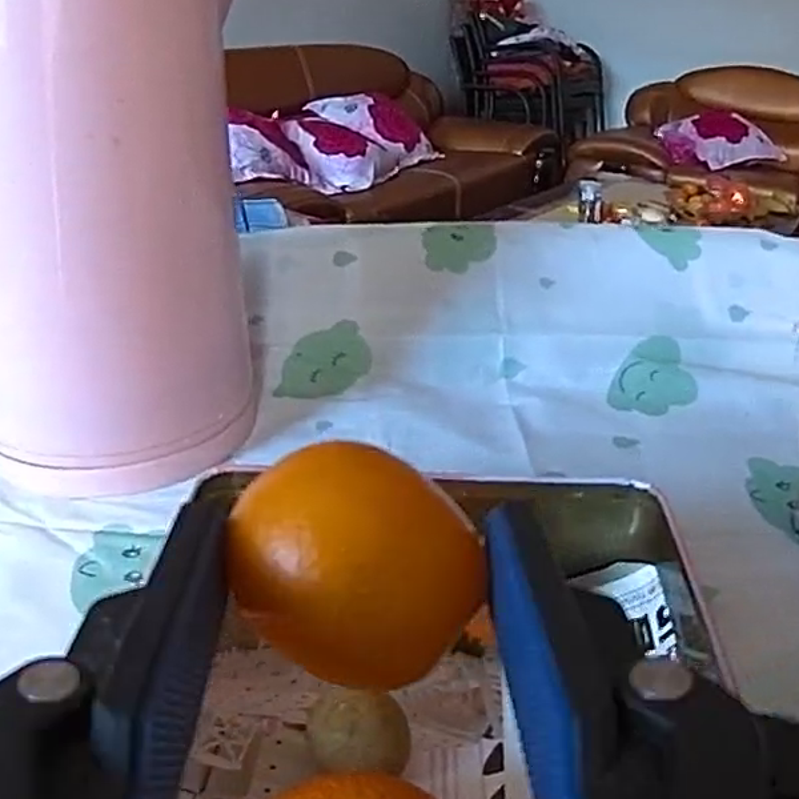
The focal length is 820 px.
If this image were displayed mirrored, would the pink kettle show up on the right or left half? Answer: Right.
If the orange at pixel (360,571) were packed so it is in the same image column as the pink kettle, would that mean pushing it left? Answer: Yes.
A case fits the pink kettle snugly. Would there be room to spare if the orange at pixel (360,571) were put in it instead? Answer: Yes.
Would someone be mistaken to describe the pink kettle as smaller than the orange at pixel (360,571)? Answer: Yes.
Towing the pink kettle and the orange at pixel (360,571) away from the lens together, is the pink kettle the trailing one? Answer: No.
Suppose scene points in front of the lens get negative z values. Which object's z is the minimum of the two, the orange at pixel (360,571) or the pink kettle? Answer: The pink kettle.
